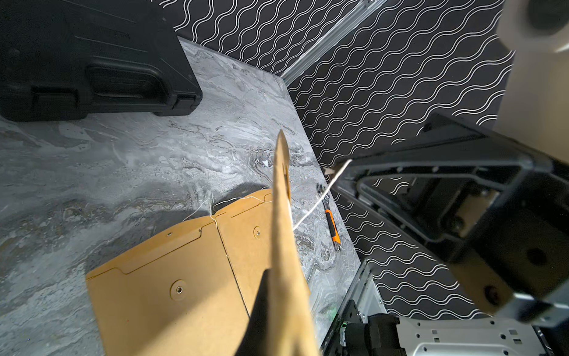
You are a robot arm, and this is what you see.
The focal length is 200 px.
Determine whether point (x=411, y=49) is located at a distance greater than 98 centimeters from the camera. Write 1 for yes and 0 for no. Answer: 0
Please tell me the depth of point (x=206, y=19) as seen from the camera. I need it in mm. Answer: 475 millimeters
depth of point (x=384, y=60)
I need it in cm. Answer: 64.0 centimeters
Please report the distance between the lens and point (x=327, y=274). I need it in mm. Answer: 563 millimeters
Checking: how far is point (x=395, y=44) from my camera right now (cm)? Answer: 61.9 centimeters
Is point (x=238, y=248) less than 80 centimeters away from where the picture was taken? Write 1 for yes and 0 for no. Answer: 1
